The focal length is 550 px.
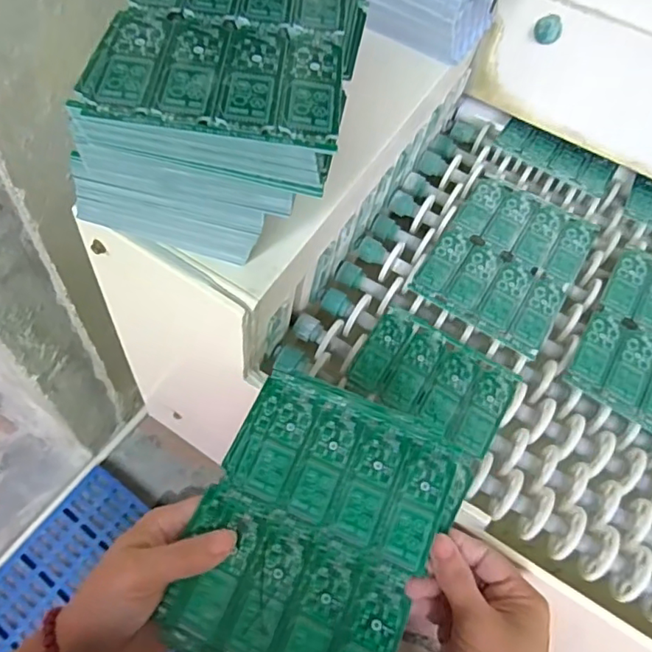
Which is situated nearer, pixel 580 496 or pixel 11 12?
pixel 580 496

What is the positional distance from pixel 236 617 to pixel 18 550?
1.172 metres

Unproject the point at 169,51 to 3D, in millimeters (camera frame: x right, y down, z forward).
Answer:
(-80, -139, 272)

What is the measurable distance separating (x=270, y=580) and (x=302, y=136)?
0.247m

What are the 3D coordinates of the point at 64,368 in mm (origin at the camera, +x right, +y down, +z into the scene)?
(-483, 78, 982)

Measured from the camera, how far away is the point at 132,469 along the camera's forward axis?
1.359m

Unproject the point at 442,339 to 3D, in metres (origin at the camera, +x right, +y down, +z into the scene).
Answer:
(0.095, 0.011, 0.471)

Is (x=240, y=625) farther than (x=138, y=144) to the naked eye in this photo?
Yes

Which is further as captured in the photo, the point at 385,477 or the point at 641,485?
the point at 641,485

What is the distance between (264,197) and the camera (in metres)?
0.305

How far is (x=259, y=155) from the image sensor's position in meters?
0.258

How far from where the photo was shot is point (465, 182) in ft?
1.924

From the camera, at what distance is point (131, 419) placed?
4.622ft

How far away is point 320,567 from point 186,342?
58.9 cm

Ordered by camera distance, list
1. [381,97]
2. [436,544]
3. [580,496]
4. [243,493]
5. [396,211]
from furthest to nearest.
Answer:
[396,211]
[381,97]
[580,496]
[436,544]
[243,493]

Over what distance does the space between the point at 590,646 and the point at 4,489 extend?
1.253 meters

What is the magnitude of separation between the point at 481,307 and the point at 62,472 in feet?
3.828

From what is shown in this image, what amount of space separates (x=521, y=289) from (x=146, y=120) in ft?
1.207

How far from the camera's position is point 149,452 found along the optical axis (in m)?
1.372

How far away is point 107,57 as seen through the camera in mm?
264

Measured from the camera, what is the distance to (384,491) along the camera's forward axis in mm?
348

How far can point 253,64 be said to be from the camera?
0.277 m

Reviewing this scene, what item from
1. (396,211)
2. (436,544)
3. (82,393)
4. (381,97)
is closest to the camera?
(436,544)
